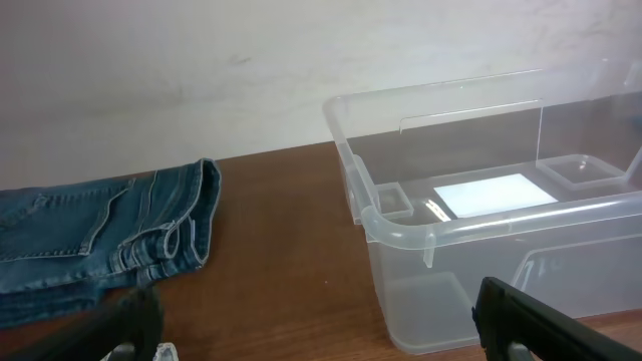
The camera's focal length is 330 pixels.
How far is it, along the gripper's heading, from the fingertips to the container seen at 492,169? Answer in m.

About 0.349 m.

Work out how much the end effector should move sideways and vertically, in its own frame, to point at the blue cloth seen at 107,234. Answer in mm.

You'd move 244 mm left and 144 mm down.

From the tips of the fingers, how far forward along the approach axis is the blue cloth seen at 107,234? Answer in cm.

Approx. 23.3 cm.

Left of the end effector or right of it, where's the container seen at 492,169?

That's right.

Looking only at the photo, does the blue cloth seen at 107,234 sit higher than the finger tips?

Yes.

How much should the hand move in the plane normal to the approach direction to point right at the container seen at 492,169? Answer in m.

Go 0.240 m right and 0.115 m down.

